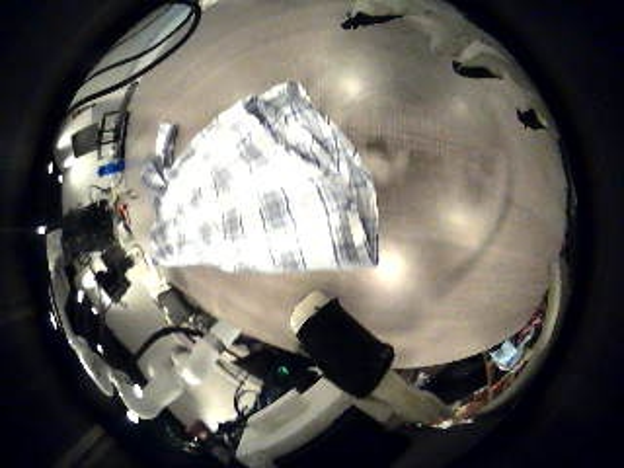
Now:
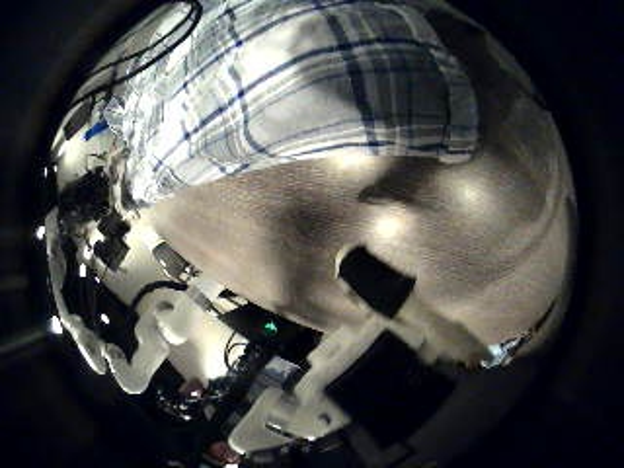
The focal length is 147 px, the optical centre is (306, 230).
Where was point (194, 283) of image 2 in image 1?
[212, 330]
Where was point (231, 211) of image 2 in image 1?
[271, 279]
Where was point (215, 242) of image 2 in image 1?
[250, 297]
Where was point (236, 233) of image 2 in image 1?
[272, 291]
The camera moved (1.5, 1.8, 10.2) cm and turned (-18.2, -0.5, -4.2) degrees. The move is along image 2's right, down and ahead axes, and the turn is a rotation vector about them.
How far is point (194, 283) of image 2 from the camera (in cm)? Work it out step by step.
Same point in image 1: (212, 330)
Lens distortion: too large to triangulate
Depth ≈ 39.9 cm
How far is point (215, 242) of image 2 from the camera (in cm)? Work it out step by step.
Same point in image 1: (250, 297)
Lens distortion: too large to triangulate
Depth ≈ 18.5 cm
